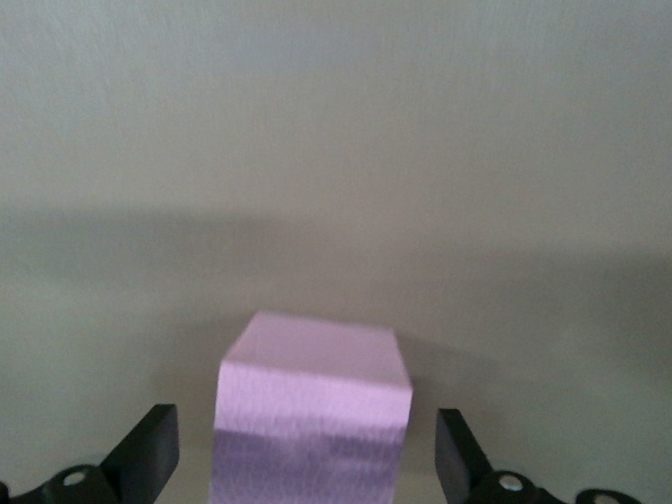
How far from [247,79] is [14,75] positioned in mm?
93

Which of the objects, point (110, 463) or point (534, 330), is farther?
point (534, 330)

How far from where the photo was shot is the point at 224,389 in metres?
0.127

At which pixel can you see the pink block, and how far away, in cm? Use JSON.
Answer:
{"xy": [311, 430], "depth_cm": 12.8}

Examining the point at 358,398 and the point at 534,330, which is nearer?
the point at 358,398

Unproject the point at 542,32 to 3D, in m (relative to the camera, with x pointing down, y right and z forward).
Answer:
(-0.079, 0.074, 0.159)

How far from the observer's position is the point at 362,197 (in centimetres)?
17.6

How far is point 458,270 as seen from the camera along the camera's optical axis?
0.595 ft

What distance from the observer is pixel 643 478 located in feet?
0.668

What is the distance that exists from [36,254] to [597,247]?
238mm

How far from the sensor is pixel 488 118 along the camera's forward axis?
167 millimetres

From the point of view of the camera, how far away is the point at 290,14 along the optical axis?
162 mm

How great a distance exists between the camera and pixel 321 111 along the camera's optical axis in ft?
0.556

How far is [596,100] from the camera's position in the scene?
16.4cm

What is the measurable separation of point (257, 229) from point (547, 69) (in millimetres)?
126

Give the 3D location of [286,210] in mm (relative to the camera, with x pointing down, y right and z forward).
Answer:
(-17, -20, 179)

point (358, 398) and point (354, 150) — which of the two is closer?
point (358, 398)

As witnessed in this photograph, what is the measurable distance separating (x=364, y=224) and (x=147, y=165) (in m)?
0.091
